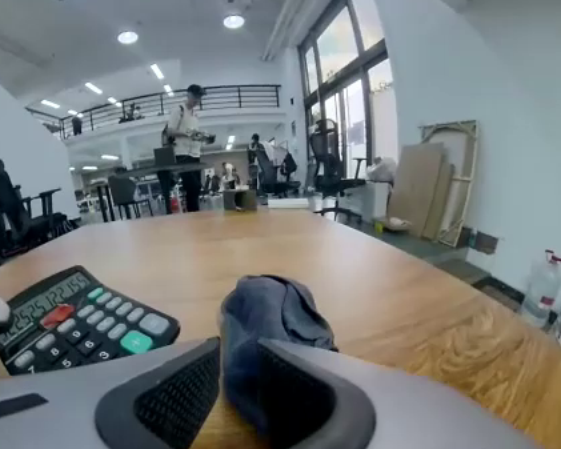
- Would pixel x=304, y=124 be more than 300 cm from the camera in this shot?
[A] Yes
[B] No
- [A]
